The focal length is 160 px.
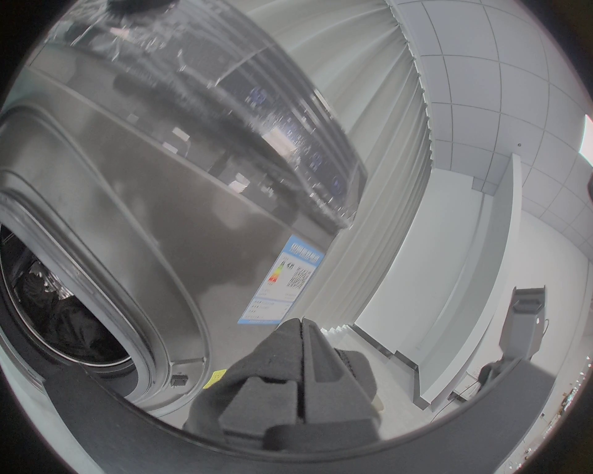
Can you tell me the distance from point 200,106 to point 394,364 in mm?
2583

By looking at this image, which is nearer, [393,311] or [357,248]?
[357,248]

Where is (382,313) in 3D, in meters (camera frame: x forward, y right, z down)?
(1.873, 1.165, 1.029)

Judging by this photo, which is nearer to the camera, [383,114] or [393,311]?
[383,114]

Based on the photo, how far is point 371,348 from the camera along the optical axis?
1.67 meters

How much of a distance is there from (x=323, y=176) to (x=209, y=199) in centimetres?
9.5

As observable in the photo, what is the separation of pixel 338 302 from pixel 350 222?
53.59 inches

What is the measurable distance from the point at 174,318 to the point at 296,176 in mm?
162

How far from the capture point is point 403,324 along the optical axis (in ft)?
5.50

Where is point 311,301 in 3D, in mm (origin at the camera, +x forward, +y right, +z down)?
(1065, 107, 449)

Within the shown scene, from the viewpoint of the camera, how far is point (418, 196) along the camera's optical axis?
1.80 metres

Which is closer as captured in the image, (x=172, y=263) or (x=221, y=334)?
(x=172, y=263)

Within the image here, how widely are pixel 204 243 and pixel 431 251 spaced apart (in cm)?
250.6

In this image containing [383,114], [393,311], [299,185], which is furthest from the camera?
[393,311]

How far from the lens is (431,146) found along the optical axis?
1.68 m

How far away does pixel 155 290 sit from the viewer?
0.315 feet

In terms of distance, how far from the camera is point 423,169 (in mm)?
1648

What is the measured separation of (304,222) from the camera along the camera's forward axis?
5.97 inches

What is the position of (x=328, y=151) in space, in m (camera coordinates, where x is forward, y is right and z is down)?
(0.136, 0.030, -0.078)

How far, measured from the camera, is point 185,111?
64 millimetres

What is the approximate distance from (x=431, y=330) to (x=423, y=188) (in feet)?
6.37

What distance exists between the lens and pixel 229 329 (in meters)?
0.15

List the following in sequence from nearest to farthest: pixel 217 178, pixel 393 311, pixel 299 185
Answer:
pixel 217 178
pixel 299 185
pixel 393 311
